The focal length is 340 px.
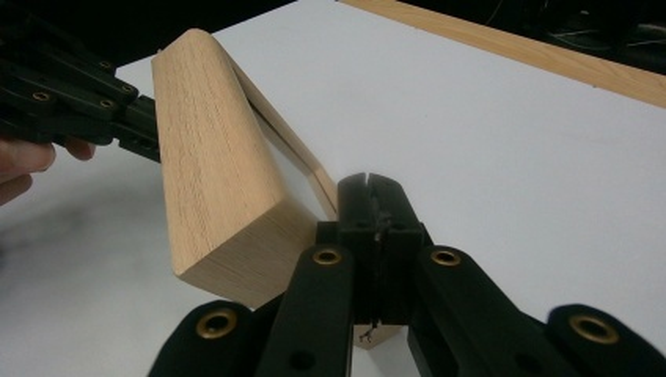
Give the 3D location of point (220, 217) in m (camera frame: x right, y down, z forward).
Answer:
(-0.026, 0.007, 0.079)

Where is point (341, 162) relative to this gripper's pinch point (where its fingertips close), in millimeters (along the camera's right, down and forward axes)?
(-2, -26, 149)

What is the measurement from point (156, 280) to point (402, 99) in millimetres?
242

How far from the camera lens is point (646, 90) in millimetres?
321

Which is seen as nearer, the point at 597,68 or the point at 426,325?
the point at 426,325

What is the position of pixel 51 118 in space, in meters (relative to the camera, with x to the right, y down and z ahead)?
(-0.115, -0.028, 0.138)

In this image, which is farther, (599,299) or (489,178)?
(489,178)

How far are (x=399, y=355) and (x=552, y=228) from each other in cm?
12.2

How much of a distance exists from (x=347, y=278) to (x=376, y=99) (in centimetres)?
27.1

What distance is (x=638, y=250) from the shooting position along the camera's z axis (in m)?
0.19

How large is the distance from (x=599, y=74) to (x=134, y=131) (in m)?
0.42

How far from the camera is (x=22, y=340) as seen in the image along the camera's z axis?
0.612 ft

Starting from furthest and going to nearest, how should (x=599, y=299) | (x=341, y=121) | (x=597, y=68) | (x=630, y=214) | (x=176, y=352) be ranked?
(x=597, y=68), (x=341, y=121), (x=630, y=214), (x=599, y=299), (x=176, y=352)

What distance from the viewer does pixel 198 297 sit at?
7.64 inches

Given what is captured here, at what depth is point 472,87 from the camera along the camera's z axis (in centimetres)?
31.5

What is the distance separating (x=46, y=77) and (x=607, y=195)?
0.31m

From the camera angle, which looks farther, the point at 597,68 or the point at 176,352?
the point at 597,68

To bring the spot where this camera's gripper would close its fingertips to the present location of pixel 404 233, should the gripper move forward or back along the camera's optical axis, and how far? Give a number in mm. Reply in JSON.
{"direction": "back", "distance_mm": 36}

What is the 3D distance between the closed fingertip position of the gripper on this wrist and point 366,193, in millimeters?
17

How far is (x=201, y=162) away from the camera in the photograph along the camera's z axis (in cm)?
8.5

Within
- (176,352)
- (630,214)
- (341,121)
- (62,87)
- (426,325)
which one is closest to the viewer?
(176,352)

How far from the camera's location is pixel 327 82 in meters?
0.34

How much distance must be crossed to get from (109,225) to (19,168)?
98mm

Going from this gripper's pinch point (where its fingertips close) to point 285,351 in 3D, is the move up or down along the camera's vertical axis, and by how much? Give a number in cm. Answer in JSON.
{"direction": "down", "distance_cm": 1.7}

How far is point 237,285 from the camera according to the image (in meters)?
0.07

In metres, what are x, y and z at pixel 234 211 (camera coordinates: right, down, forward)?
(-0.022, 0.005, 0.078)

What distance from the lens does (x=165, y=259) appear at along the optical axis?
214mm
